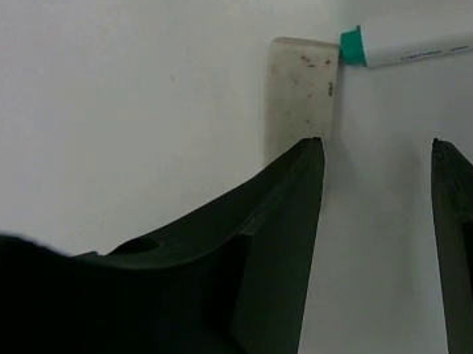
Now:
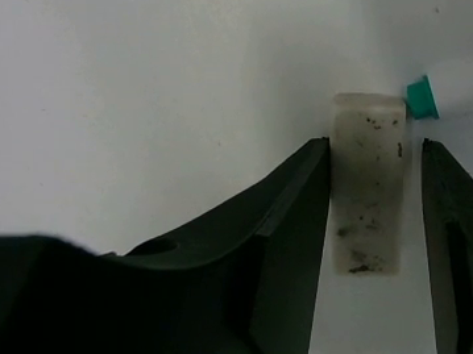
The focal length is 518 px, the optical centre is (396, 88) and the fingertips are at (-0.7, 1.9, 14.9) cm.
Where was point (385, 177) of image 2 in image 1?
[315, 114]
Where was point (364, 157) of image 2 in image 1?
[297, 94]
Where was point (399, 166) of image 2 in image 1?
[329, 105]
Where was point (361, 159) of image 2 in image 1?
[294, 97]
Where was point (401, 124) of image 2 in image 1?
[333, 64]
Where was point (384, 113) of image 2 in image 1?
[318, 53]
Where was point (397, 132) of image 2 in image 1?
[329, 71]
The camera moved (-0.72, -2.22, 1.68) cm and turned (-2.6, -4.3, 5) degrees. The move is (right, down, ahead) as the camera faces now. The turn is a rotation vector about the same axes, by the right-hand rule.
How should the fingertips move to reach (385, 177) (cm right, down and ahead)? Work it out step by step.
In image 1: (315, 114)
Lens distortion: small
Without the rotation = (315, 114) rotated by (2.6, 4.3, -5) degrees = (356, 96)
Shift in y = 96 − 177 = -81 px
Pixels from centre = 96 − 88 = 8 px
Depth = (focal length × move down − pixels from centre × move ahead) ÷ shift = (518 × (-2.22) − 8 × 1.68) ÷ (-81) = (-1149.96 − 13.44) ÷ (-81) = -1163.4 ÷ (-81) = 14.4 cm
Right of the camera = (x − centre x) × depth ÷ focal length = (385 − 396) × 14.4 ÷ 518 = -0.3 cm
Down from the camera = (y − centre y) × depth ÷ focal length = (177 − 88) × 14.4 ÷ 518 = 2.5 cm
From the fingertips = (right, down, depth) − fingertips = (-0.3, 2.5, 14.4) − (-0.7, 1.9, 14.9) = (0.4, 0.6, -0.5) cm
Is that point where the fingertips would close? yes
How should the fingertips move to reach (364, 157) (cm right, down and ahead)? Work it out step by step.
In image 1: (297, 94)
Lens distortion: small
Without the rotation = (297, 94) rotated by (2.6, 4.3, -5) degrees = (337, 77)
Shift in y = 77 − 157 = -80 px
Pixels from centre = 77 − 88 = -11 px
Depth = (focal length × move down − pixels from centre × move ahead) ÷ shift = (518 × (-2.22) − (-11) × 1.68) ÷ (-80) = (-1149.96 − (-18.48)) ÷ (-80) = -1131.48 ÷ (-80) = 14.1 cm
Right of the camera = (x − centre x) × depth ÷ focal length = (364 − 396) × 14.1 ÷ 518 = -0.9 cm
Down from the camera = (y − centre y) × depth ÷ focal length = (157 − 88) × 14.1 ÷ 518 = 1.9 cm
From the fingertips = (right, down, depth) − fingertips = (-0.9, 1.9, 14.1) − (-0.7, 1.9, 14.9) = (-0.2, 0.0, -0.8) cm
Is that point where the fingertips would close? yes
